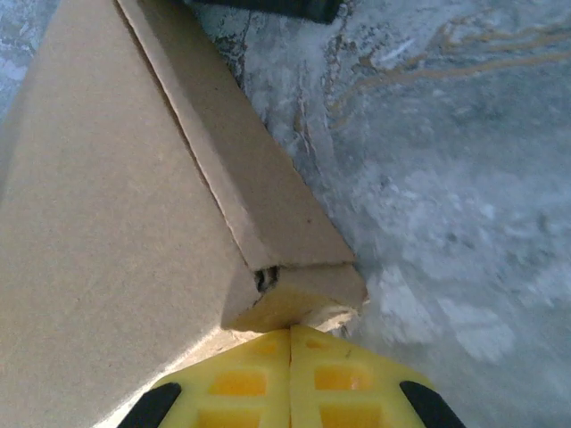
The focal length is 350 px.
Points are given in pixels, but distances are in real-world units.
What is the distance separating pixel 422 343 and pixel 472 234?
1.18 inches

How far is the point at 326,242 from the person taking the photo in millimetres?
90

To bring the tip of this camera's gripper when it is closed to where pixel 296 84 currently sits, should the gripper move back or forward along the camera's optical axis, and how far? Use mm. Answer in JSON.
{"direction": "forward", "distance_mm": 23}

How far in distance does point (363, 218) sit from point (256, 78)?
0.219 feet

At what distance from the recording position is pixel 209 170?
76mm

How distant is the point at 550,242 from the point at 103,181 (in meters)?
0.112

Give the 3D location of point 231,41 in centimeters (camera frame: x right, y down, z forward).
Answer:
(-2.2, -6.8, 13.6)

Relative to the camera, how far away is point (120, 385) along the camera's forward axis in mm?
88

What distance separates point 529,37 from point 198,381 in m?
0.104

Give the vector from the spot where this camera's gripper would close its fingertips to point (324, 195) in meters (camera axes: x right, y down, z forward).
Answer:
(0.010, -0.041, 0.013)

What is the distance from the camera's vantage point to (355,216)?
100 mm

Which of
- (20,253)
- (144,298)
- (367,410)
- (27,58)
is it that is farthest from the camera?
(27,58)

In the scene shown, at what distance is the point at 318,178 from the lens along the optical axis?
10.9cm

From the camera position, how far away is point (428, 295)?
0.287ft

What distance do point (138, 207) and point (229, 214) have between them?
0.029 meters

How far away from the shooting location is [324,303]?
0.081m

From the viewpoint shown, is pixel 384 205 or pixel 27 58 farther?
pixel 27 58

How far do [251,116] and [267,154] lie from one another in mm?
22

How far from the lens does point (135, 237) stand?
87 mm

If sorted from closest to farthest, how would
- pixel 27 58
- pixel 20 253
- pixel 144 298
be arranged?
pixel 144 298, pixel 20 253, pixel 27 58

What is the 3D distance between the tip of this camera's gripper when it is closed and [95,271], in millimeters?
58

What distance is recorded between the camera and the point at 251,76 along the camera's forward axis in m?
0.129

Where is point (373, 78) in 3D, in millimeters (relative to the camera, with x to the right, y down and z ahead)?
(25, -40, 101)

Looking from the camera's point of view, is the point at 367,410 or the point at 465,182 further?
the point at 465,182

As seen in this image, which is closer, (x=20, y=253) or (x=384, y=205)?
(x=384, y=205)

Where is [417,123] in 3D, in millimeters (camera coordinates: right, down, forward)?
(35, -24, 93)

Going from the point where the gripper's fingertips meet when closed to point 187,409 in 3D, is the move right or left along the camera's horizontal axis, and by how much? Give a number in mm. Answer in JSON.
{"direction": "left", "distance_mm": 17}
